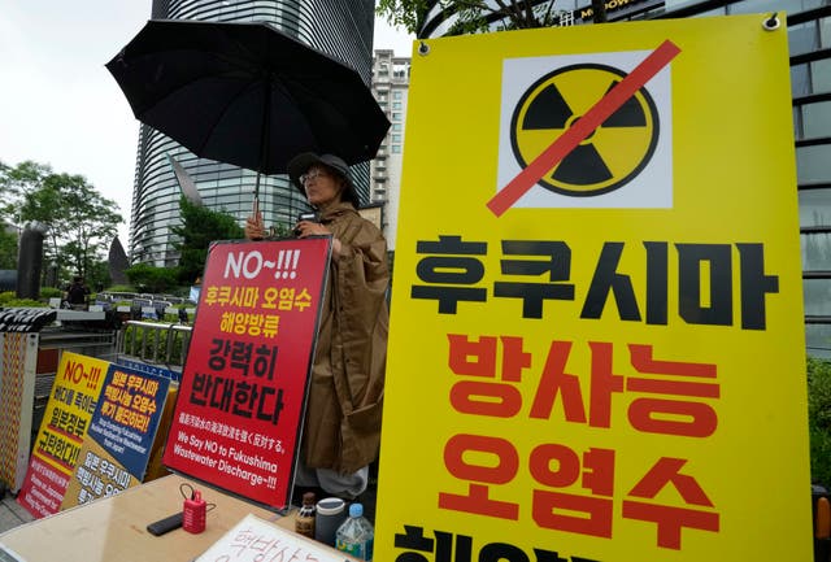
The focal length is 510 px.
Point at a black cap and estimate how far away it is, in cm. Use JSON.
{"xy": [323, 161], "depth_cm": 201.8}
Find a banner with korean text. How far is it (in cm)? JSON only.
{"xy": [249, 367], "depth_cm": 171.0}
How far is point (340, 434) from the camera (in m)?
1.830
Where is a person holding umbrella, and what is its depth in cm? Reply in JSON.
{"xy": [342, 331], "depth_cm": 186.5}
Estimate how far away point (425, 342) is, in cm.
104.0
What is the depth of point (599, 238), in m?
0.998
